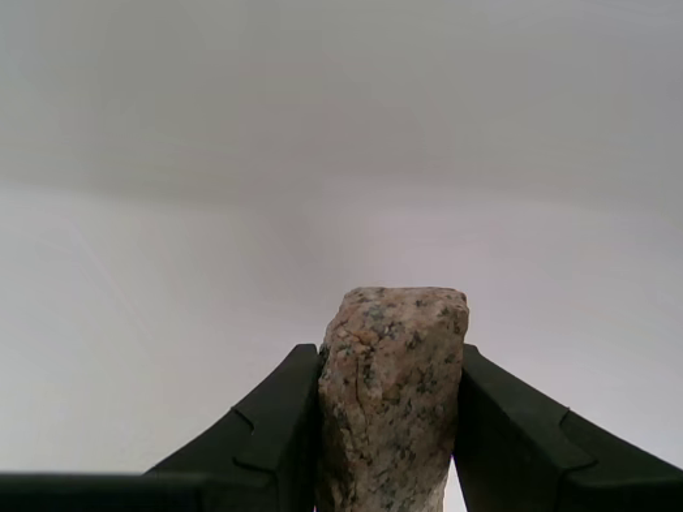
- The surface at <562, 424> is how far from the camera?
A) 7 cm B) 4 cm C) 1 cm D) 2 cm
- A
- How far does the surface at <601, 318> lie from the point of view of this shot?
A) 3 cm B) 11 cm C) 20 cm D) 6 cm
- C
- Camera-to-surface at <338, 292> range?
A) 67 cm B) 36 cm C) 19 cm
- C
- what is distance of the surface at <164, 97> to the camera
A) 18 cm B) 10 cm C) 33 cm
- A
